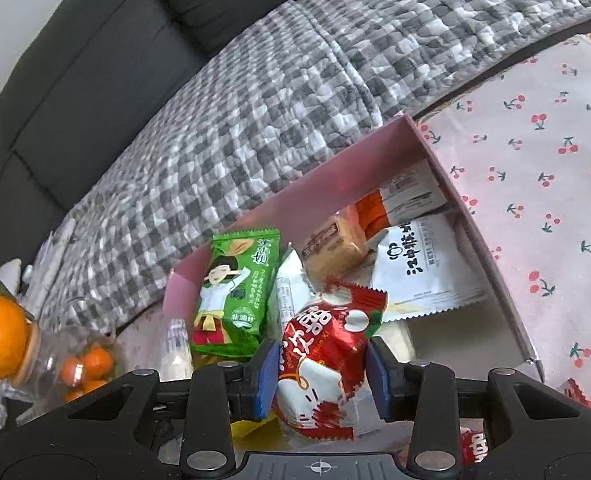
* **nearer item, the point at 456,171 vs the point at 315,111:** the point at 456,171
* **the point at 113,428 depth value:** 6.2 centimeters
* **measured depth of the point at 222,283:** 26.7 centimeters
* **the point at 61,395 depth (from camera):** 36.3 centimeters
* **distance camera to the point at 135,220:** 41.6 centimeters
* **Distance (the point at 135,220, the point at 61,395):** 22.4 centimeters
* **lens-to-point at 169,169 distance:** 41.6 centimeters
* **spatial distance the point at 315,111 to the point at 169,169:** 18.7 centimeters
